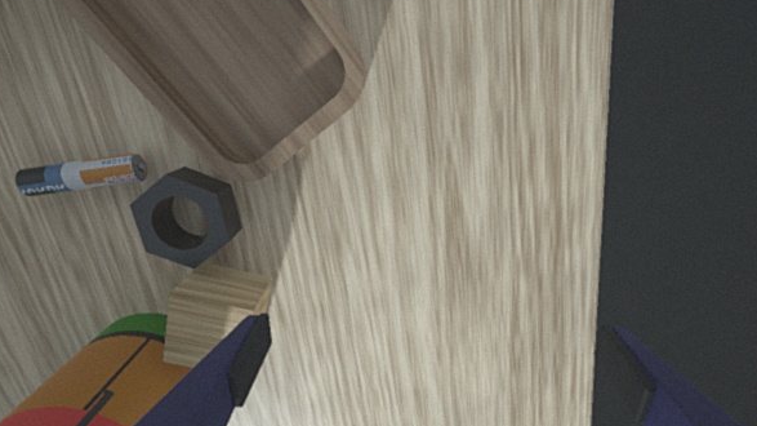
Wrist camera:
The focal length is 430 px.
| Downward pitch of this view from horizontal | 74° |
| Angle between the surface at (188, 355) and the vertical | 90° |
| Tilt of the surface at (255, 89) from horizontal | 0° |
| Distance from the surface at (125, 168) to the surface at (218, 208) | 37mm |
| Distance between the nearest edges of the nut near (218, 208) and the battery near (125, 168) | 5mm |
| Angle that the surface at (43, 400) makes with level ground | 90° |
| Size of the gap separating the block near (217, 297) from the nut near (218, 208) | 5mm |
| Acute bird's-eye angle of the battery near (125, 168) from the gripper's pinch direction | 9° |
